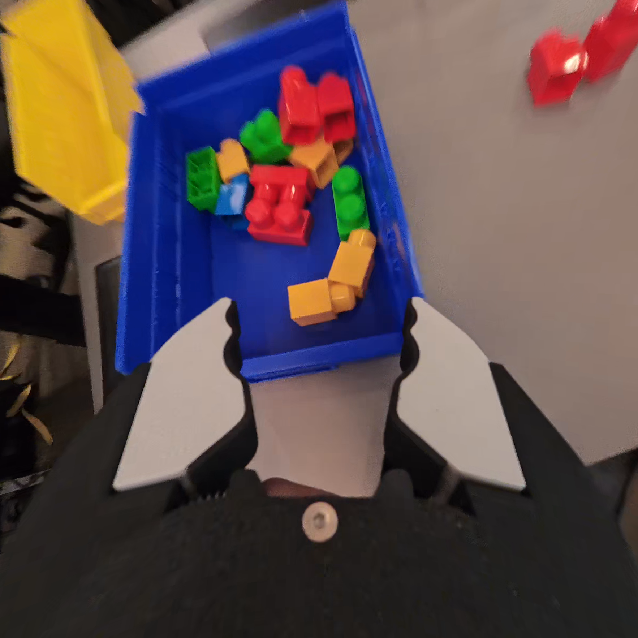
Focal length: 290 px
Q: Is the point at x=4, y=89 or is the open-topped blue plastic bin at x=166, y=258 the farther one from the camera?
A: the point at x=4, y=89
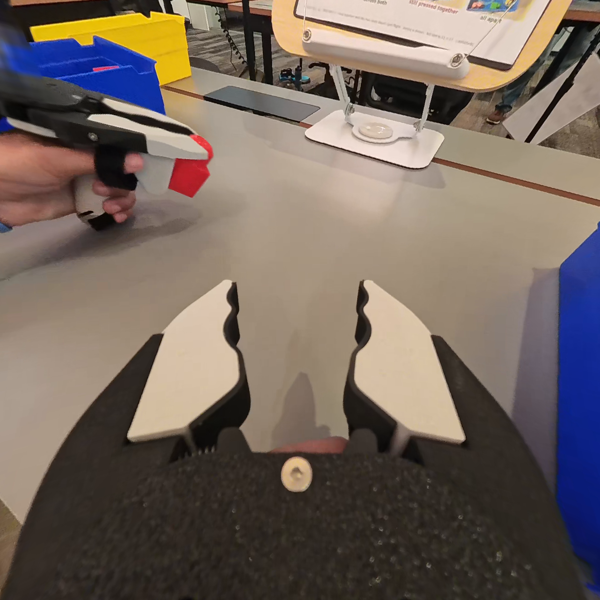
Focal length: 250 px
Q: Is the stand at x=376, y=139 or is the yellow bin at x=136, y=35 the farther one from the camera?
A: the yellow bin
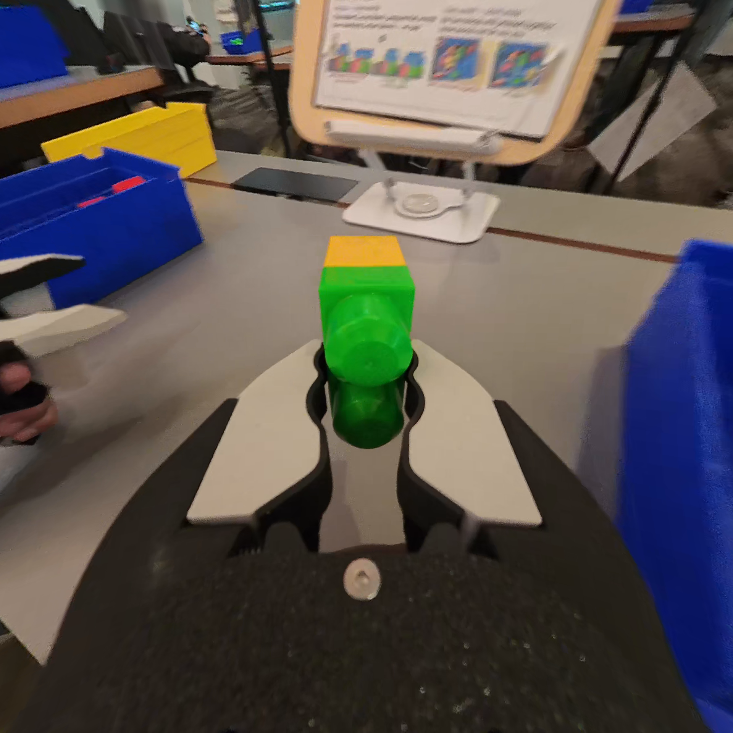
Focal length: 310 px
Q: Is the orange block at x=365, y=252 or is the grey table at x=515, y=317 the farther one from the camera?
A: the grey table
